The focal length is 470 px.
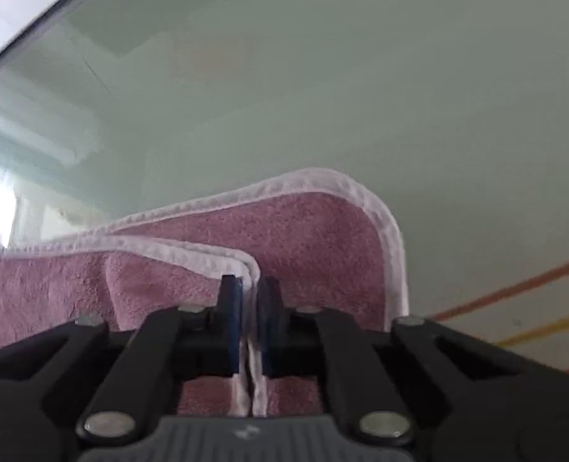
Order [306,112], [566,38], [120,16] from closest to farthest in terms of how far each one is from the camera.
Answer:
[566,38]
[306,112]
[120,16]

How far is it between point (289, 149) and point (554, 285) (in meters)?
0.124

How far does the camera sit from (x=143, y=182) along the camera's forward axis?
24.9 centimetres

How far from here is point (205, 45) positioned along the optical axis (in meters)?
0.258

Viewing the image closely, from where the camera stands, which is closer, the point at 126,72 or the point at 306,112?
the point at 306,112

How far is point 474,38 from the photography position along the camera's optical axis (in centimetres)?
17.1

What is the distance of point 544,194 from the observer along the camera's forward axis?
0.144 meters

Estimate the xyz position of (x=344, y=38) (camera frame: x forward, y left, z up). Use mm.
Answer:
(206, -29, 90)

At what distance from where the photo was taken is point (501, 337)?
0.141m

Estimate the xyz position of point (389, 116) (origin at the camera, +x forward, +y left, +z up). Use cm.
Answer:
(18.3, -4.3, 4.6)

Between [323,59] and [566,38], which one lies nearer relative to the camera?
[566,38]

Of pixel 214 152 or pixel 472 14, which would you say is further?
pixel 214 152

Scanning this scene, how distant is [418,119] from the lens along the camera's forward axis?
176 mm

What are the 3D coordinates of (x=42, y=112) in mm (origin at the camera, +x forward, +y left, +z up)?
(346, 202, 97)

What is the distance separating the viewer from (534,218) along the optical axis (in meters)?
0.144

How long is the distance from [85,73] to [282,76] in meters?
0.191

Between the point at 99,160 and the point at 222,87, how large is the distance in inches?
3.90

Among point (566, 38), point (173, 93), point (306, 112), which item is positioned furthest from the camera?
point (173, 93)

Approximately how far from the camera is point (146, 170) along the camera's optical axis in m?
0.251

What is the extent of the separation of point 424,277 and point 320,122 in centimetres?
8.3

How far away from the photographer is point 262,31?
23.6 centimetres

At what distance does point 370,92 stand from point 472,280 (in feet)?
0.295
